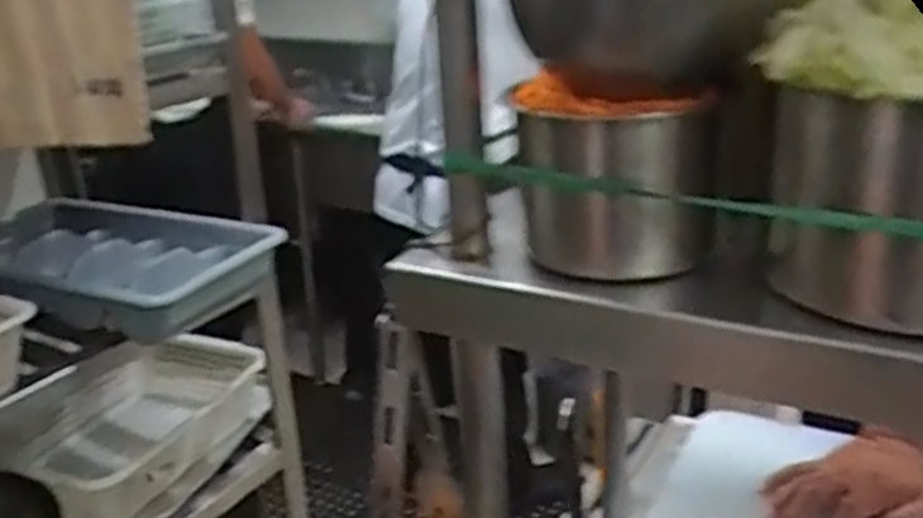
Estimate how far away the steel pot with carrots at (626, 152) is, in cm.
45.6
